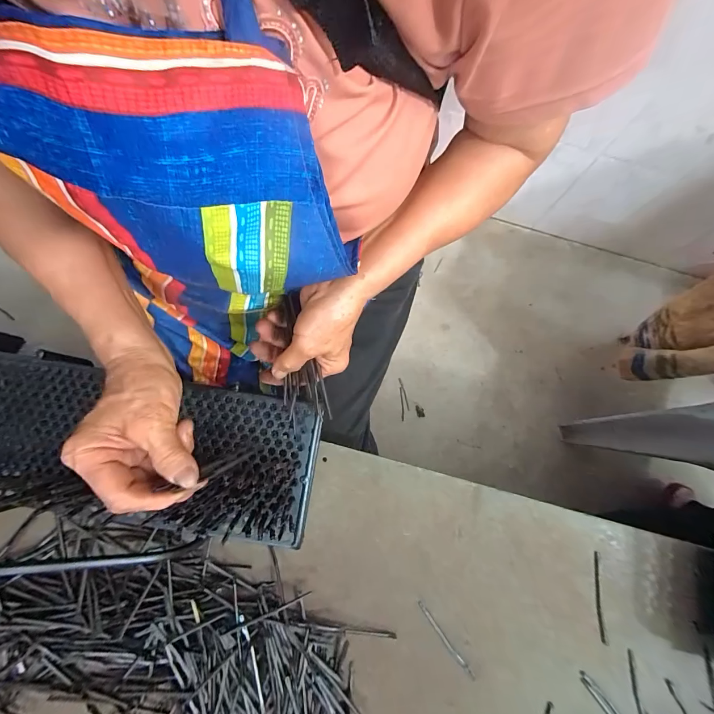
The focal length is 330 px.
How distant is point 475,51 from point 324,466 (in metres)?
0.394

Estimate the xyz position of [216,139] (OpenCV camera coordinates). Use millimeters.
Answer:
(-67, -103, 158)

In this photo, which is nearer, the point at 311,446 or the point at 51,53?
the point at 51,53

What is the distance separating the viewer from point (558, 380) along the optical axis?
1011 millimetres

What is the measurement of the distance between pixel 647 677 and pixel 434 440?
0.615 metres

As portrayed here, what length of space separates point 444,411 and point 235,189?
924 mm

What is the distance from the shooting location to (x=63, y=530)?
0.389m

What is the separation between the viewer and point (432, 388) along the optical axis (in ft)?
3.341

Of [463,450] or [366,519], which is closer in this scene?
[366,519]

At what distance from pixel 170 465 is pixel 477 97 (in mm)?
327

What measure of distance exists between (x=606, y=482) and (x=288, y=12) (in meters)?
1.211

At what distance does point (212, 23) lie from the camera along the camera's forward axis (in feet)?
0.460

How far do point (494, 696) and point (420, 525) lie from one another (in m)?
0.189

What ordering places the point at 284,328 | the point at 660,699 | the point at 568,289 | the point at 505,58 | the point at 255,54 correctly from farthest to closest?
the point at 568,289, the point at 660,699, the point at 284,328, the point at 505,58, the point at 255,54

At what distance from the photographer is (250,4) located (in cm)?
14.0

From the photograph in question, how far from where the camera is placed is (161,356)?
264mm

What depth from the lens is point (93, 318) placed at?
251 mm

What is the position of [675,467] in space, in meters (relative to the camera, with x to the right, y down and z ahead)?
(0.948, 0.329, 0.987)

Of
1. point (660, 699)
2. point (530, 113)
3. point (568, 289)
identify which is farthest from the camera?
point (568, 289)

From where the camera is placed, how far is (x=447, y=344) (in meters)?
1.059

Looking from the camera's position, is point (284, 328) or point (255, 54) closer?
point (255, 54)

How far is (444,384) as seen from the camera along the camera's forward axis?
102.9cm

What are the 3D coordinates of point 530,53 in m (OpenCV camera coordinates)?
(0.098, -0.172, 0.187)
